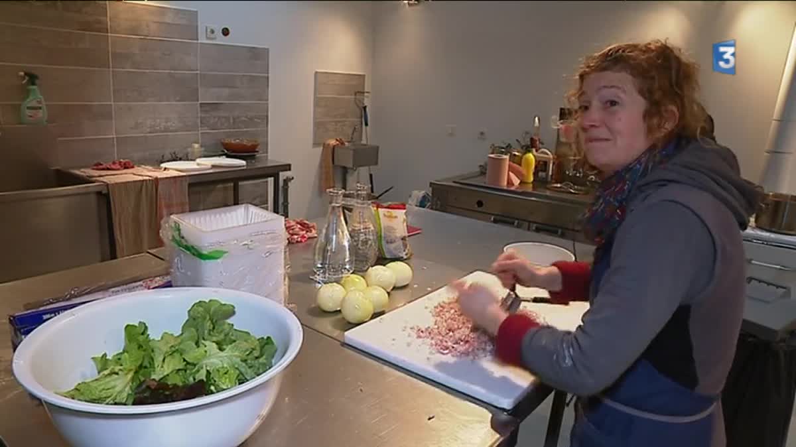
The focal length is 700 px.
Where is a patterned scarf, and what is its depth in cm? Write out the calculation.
Position in the image: (620, 193)
Opposite edges: (586, 236), (676, 139)
Span in the image = sqrt((676 - 586)^2 + (236 - 139)^2) = 132 px
Real span ≈ 25.8 cm
Distance = focal length * real span / span in the image = 700 * 25.8 / 132 = 136.8 cm
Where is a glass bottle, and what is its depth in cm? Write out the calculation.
Position in the image: (333, 243)
Opposite edges: (330, 282), (337, 190)
Span in the image = sqrt((337 - 330)^2 + (282 - 190)^2) = 92 px
Real span ≈ 24.5 cm
Distance = focal length * real span / span in the image = 700 * 24.5 / 92 = 186.4 cm
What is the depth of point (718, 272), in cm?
125.1
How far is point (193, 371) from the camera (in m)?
1.21
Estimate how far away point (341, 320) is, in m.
1.64
